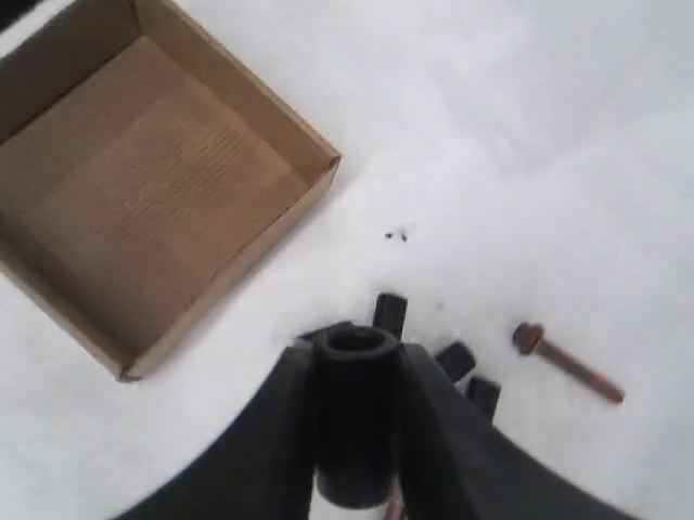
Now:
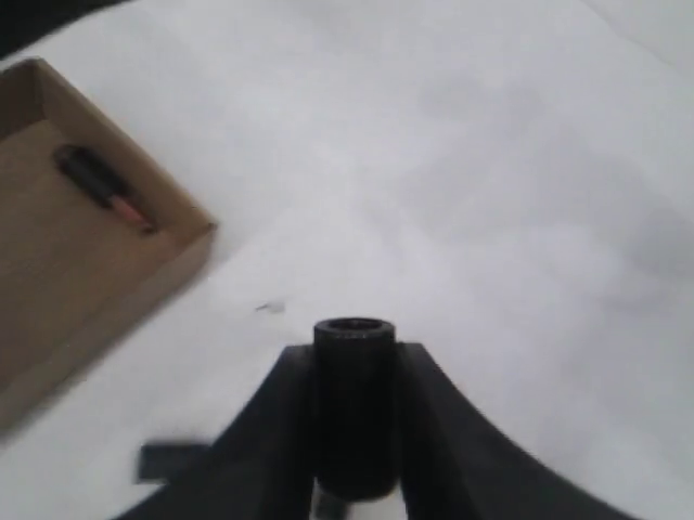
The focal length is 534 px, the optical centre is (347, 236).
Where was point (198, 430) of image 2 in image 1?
hidden
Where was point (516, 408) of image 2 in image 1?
[554, 379]
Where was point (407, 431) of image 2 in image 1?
on the gripper
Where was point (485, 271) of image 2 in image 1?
[525, 253]
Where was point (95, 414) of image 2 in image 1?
[184, 376]
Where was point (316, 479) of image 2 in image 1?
on the gripper
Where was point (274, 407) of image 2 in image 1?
on the gripper
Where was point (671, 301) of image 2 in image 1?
out of view
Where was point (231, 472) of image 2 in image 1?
on the gripper
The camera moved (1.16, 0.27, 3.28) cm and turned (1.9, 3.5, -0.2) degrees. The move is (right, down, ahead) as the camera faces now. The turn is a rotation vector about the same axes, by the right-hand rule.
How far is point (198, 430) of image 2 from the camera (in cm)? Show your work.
Match in image 1: hidden, so can't triangulate
Depth ≈ 27.5 cm
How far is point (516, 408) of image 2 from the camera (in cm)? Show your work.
Match in image 1: (554, 379)
Lens distortion: small
With the camera's turn undone = (554, 379) rotated by (-1.9, -3.5, 0.2) degrees = (519, 396)
Shift in y = 396 - 408 = -12 px
Pixels from centre = 396 - 236 = 160 px
Depth = (focal length · move down - pixels from centre · move ahead) / shift = (534 · 0.27 - 160 · 3.28) / (-12) = (144.18 - 524.8) / (-12) = -380.62 / (-12) = 31.7 cm
